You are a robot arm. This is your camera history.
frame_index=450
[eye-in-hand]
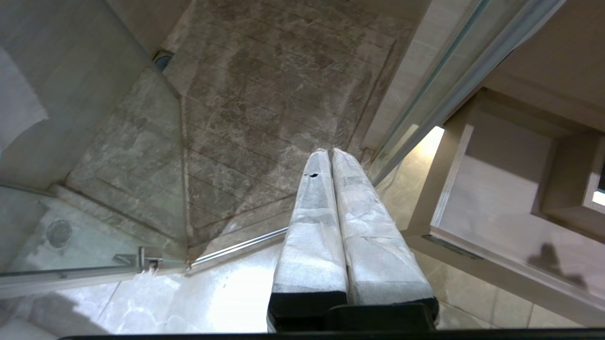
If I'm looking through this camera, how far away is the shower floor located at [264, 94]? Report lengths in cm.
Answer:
100.8cm or so.
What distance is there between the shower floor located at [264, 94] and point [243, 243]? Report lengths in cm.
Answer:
The distance is about 47.9cm.
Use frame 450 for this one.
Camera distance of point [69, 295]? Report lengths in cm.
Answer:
82.6cm or so.
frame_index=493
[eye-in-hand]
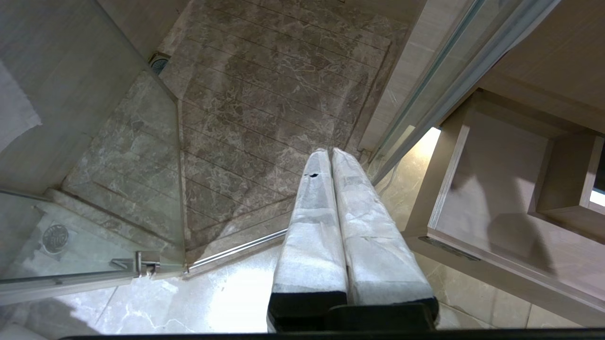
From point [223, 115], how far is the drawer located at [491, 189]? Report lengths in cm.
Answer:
They're about 78.2cm apart.
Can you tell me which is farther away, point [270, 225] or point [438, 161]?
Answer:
That would be point [270, 225].
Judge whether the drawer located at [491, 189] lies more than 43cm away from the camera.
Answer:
Yes.
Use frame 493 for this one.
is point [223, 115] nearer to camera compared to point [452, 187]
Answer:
No.
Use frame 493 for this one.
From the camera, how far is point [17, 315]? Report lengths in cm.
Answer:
Somewhere near 80.2cm.
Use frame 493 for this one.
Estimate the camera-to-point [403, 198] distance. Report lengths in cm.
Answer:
98.6cm.
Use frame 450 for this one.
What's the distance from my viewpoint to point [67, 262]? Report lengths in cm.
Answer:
Somewhere near 47.0cm.
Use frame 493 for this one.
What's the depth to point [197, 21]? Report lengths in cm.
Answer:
It's about 107.6cm away.
